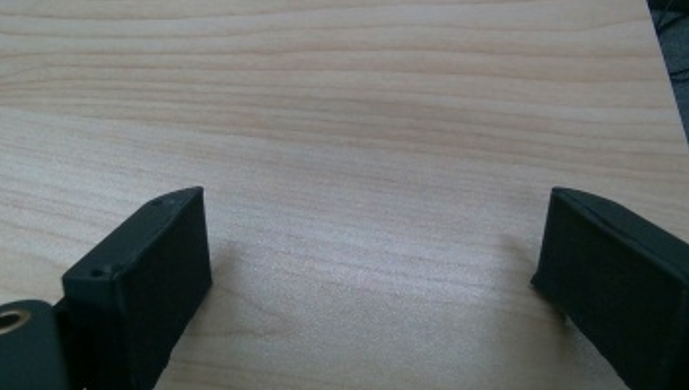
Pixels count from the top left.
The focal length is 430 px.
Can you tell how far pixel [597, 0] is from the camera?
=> 15.1 cm
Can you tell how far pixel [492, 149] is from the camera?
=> 12.2 cm
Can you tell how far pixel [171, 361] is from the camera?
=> 9.6 cm
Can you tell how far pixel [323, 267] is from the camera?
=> 10.6 cm
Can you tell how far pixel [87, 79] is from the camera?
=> 13.2 cm
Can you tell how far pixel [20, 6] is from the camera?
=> 14.7 cm
